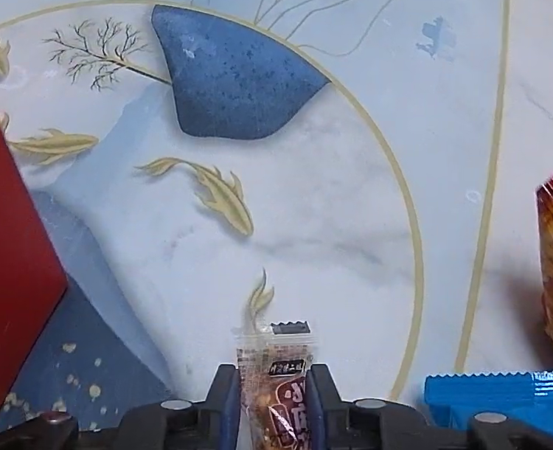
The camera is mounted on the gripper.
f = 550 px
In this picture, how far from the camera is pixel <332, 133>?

About 22.9 cm.

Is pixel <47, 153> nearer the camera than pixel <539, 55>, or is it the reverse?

Pixel <47, 153>.

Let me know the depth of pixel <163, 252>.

About 19.2 cm.

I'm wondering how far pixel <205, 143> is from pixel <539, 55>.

About 20.2 cm.

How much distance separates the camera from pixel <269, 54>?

About 24.5 cm.

